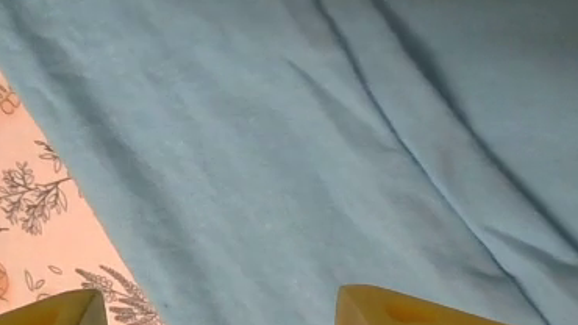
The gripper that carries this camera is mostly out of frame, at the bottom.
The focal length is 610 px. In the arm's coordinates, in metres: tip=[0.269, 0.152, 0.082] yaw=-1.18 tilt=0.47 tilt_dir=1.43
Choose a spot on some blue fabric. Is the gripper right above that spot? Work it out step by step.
Blue fabric: pixel (266, 153)
Where the gripper would land: (330, 164)
Offset right in the picture ~ -0.017 m
Offset up in the picture ~ 0.001 m
Picture right, in the arm's axes = (cos(yaw), sin(yaw)) = (cos(-1.18), sin(-1.18)) = (0.381, -0.925)
Picture up, in the arm's axes = (-sin(yaw), cos(yaw)) = (0.925, 0.381)
Move = offset right * picture right + offset up * picture up = -0.017 * (0.381, -0.925) + 0.001 * (0.925, 0.381) = (-0.006, 0.016) m
Target = tip + move = (0.269, 0.152) + (-0.006, 0.016) = (0.263, 0.168) m
Distance to move = sqrt((-0.006)**2 + 0.016**2) = 0.017 m
Lined up (within 0.02 m)? 0.017 < 0.02, so yes
